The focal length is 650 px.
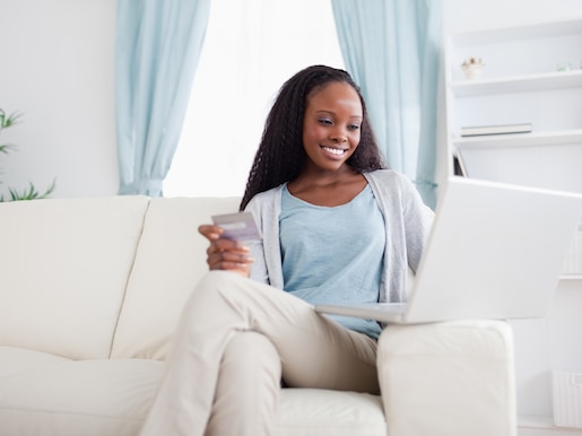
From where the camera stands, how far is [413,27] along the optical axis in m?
3.13

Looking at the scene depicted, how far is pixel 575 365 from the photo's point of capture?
2.86 metres

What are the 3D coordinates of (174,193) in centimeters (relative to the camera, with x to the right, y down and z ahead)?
(-65, -14, 360)

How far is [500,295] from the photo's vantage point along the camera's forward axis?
1.20 metres

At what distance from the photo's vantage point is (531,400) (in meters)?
2.89

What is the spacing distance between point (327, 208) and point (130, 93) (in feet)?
7.39

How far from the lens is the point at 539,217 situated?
1.14 meters

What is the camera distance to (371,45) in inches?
124

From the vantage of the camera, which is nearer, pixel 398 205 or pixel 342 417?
pixel 342 417

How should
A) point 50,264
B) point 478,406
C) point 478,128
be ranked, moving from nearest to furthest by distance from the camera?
point 478,406 < point 50,264 < point 478,128

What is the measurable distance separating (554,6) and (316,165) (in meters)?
1.85

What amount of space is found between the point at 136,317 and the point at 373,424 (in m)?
0.96

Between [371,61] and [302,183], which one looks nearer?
[302,183]

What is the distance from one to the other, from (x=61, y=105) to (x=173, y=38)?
0.85 m

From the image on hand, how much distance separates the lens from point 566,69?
286 centimetres

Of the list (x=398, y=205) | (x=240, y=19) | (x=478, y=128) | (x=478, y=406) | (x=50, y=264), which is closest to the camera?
(x=478, y=406)

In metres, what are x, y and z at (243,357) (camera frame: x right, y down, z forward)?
(-0.08, 0.24, 1.10)

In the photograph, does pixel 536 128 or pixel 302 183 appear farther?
pixel 536 128

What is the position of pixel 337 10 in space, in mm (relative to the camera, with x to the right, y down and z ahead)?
(232, -1041, 3248)

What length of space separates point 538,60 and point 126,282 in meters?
2.18

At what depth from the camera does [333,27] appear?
3.41 m

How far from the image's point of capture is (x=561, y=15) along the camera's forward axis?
3.03 meters

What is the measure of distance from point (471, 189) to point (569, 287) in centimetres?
215
